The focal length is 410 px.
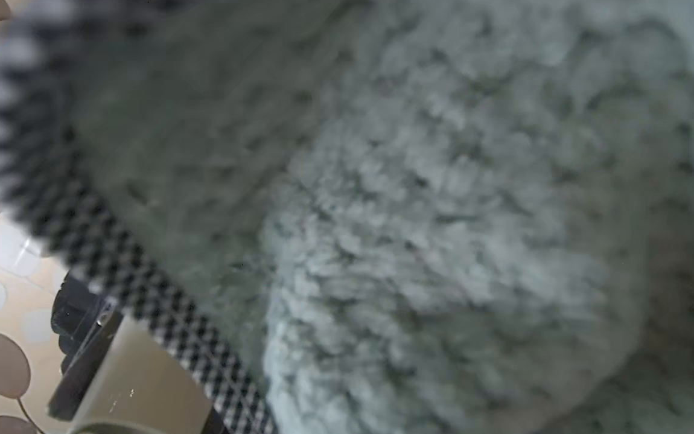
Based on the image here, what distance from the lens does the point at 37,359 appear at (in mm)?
710

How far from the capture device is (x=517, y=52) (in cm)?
5.8

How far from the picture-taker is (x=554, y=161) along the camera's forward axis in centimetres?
6.0

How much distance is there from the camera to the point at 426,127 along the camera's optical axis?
0.201 ft

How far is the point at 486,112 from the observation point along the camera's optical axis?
0.196 feet

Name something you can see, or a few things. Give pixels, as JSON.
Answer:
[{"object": "grey-green cloth", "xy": [438, 212]}]

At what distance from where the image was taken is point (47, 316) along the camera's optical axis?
0.697 meters

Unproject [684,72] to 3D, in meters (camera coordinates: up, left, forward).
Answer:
(0.019, -0.048, 0.056)

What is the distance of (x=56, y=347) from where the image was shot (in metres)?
0.710

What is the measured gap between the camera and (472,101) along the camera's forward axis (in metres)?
0.060
